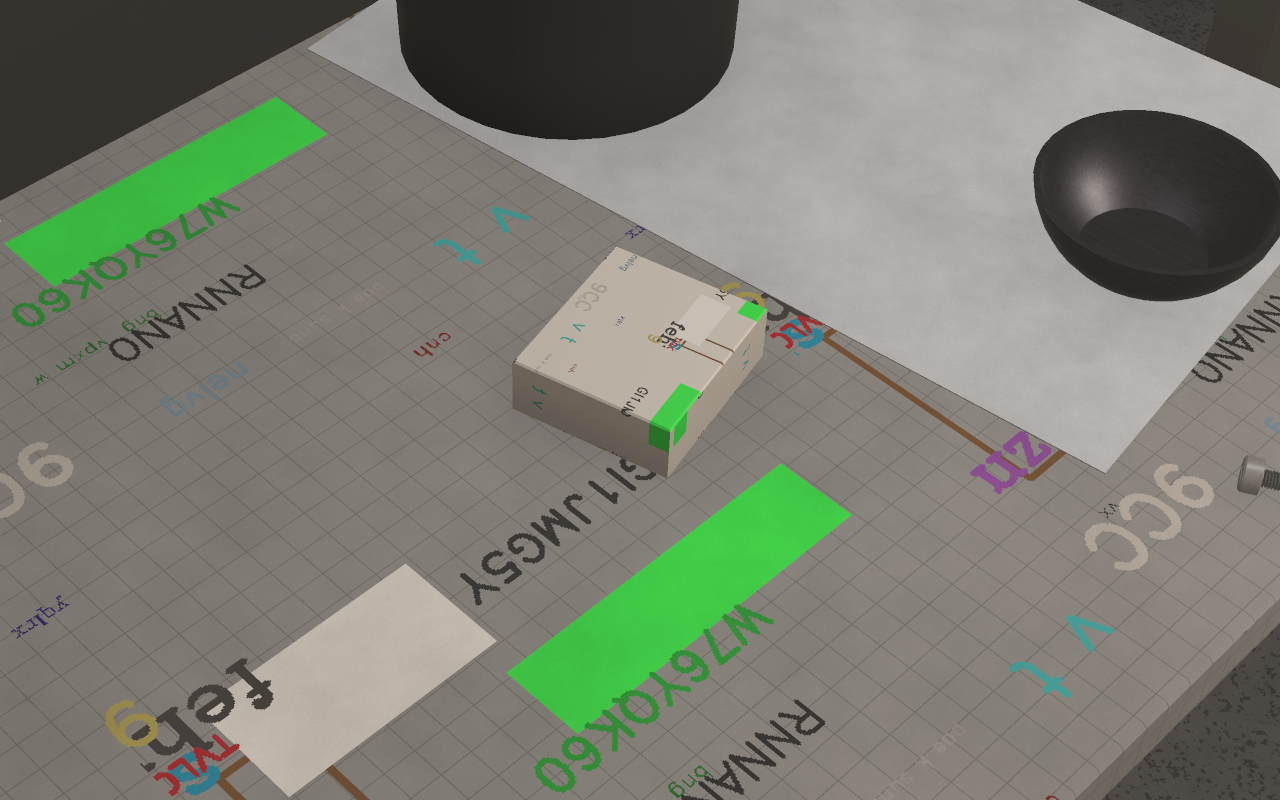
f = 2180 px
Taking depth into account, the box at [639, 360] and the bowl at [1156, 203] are 0.270 m apart.
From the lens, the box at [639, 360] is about 0.880 m away.
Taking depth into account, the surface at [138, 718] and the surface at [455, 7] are 0.365 m apart.
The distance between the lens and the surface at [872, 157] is 1.018 m.
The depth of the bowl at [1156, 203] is 0.992 m.
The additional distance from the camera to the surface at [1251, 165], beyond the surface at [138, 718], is 0.180 m.
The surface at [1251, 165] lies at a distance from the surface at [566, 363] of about 0.326 m.
